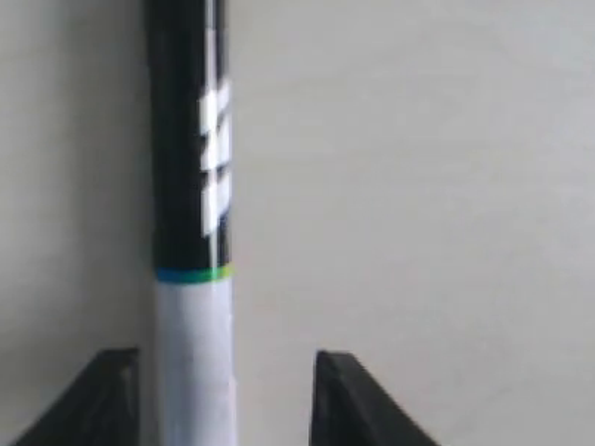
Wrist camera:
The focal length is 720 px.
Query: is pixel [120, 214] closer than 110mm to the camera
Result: No.
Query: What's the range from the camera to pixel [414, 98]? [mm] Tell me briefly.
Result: About 145mm from the camera.
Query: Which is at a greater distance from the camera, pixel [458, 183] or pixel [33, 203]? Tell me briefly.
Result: pixel [458, 183]
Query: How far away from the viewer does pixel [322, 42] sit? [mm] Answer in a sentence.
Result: I'd say 138mm.
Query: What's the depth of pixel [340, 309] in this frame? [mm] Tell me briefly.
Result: 150mm, roughly.
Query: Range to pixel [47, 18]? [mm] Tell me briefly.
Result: Estimated at 123mm.
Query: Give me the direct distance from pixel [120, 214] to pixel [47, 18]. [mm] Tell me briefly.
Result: 37mm
